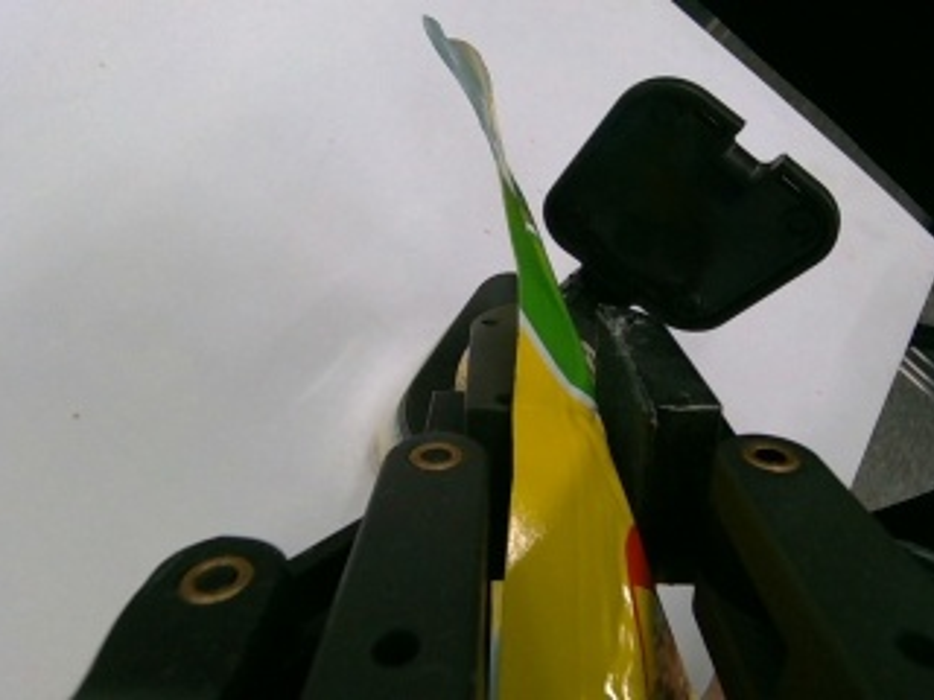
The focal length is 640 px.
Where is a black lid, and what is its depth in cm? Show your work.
Pixel: (690, 226)
Endpoints: (589, 140), (771, 287)
Apparent span = √((771 − 589)² + (287 − 140)²) = 234 px
Real span ≈ 7.1 cm
Depth = focal length × real span ÷ apparent span = 640 × 7.1 ÷ 234 = 19.4 cm
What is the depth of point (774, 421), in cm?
34.4
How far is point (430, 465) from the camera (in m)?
0.076
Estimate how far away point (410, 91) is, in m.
0.329
